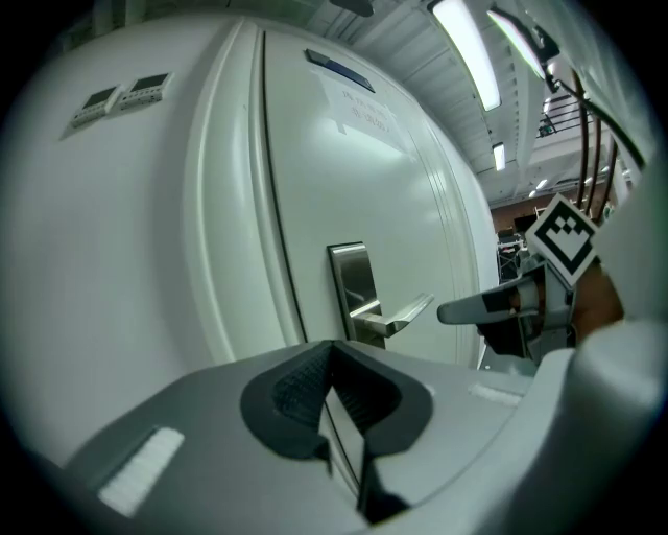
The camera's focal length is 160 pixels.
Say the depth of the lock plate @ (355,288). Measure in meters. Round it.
0.23 meters

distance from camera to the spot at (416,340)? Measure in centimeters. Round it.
32 centimeters

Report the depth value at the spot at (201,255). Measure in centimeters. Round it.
12 centimeters

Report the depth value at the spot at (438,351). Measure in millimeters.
391 millimeters

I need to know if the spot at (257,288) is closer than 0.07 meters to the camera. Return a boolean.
false

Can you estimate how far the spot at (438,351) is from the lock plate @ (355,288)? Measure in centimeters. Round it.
40 centimeters

